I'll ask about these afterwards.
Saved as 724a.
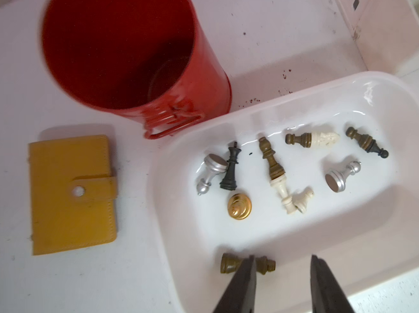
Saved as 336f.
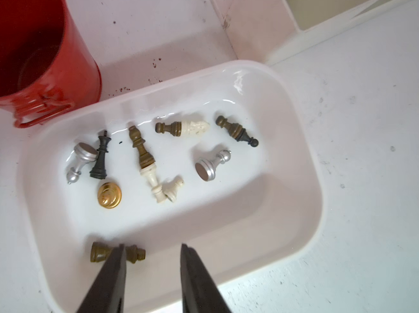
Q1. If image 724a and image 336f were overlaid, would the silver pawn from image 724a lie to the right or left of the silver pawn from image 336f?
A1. right

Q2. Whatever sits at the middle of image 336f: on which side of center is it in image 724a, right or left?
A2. right

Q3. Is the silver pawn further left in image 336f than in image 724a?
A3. yes

